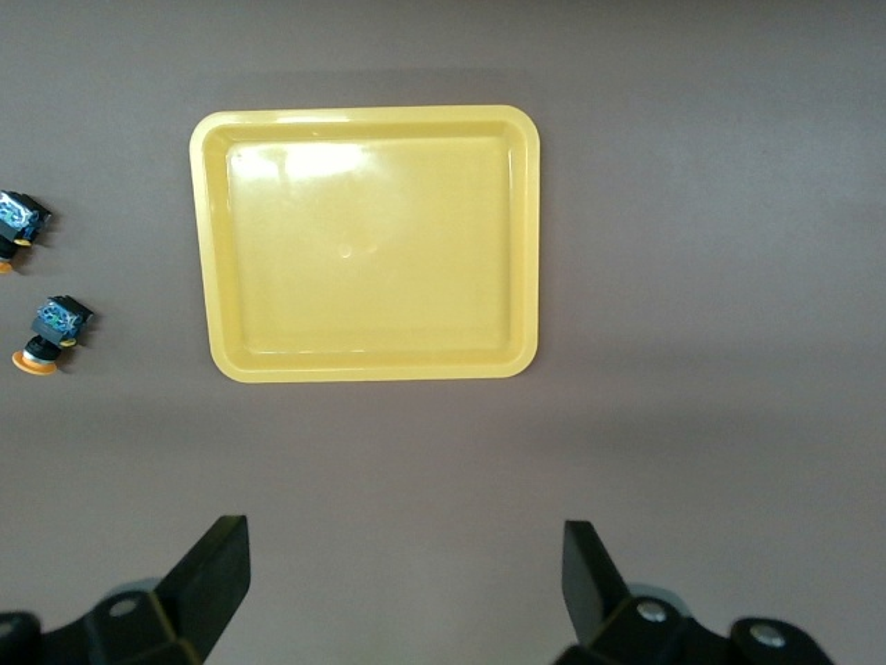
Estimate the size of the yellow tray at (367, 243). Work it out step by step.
True size ≈ 33.4 cm
Opposite edges: (200, 248), (539, 240)
Size in pixels = √((539 - 200)² + (248 - 240)²) = 339 px
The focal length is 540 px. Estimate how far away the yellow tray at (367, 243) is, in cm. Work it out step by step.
Distance from the camera = focal length × true size / size in pixels = 540 × 33.4 / 339 = 53.2 cm
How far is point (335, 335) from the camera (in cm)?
57.0
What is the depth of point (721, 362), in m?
0.574
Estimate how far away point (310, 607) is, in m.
0.632
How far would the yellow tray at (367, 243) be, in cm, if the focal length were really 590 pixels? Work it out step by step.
Distance from the camera = focal length × true size / size in pixels = 590 × 33.4 / 339 = 58.1 cm
